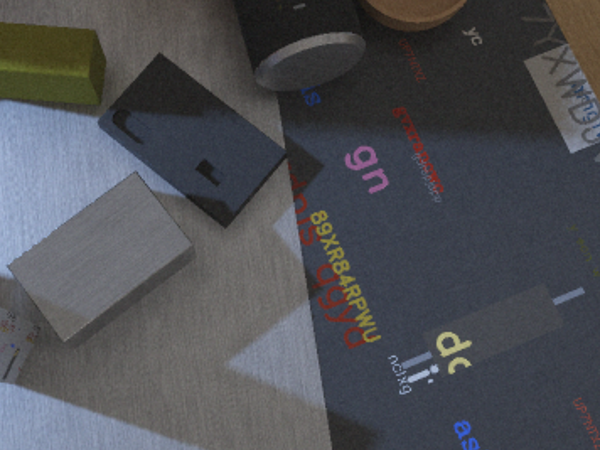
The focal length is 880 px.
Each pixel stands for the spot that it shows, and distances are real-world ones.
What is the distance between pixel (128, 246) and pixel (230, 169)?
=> 0.089 m
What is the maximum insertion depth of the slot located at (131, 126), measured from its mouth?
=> 0.005 m
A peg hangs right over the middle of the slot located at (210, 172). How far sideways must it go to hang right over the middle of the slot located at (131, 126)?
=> 0.061 m
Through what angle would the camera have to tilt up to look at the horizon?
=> 76°
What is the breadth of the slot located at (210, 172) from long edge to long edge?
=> 0.010 m
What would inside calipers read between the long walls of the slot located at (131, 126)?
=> 0.013 m
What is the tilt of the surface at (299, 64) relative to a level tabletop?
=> 90°
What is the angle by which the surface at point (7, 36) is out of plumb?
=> 90°
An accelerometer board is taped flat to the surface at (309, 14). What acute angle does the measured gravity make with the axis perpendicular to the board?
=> 1°
